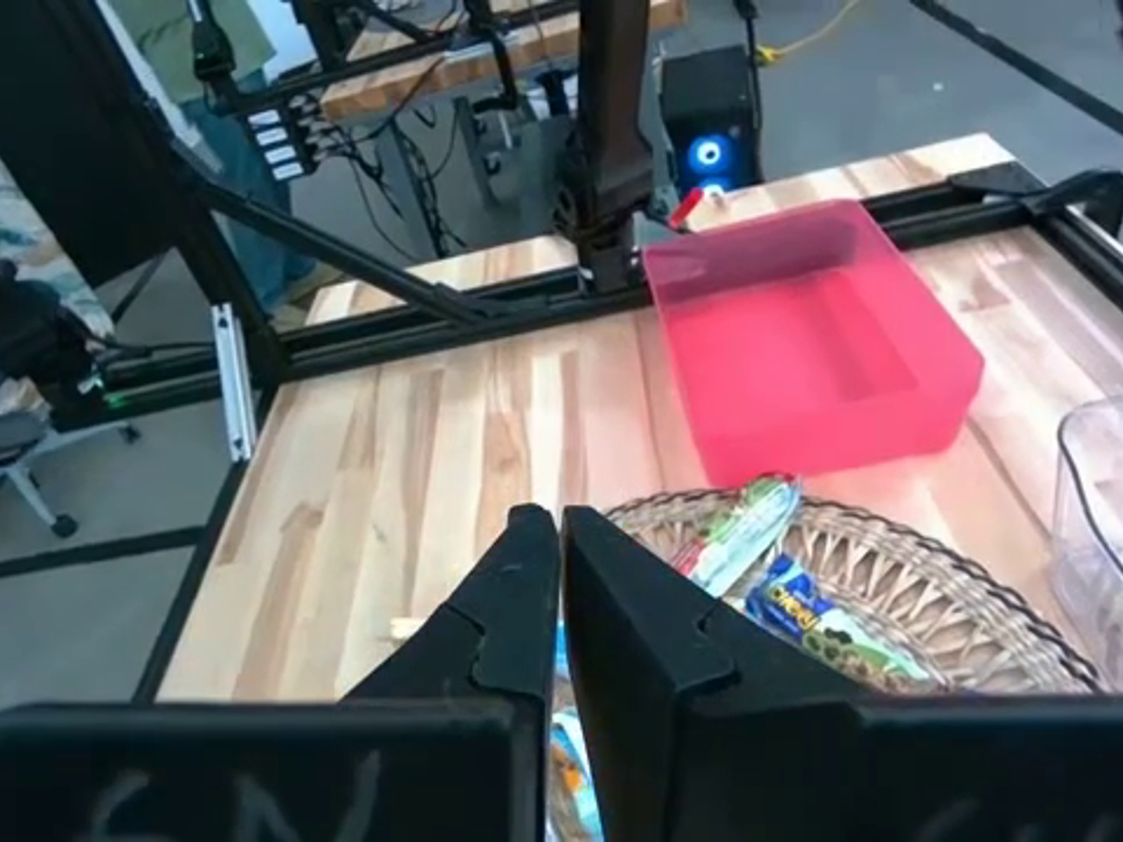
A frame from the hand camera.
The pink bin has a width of 0.202 metres.
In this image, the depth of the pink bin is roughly 0.603 metres.
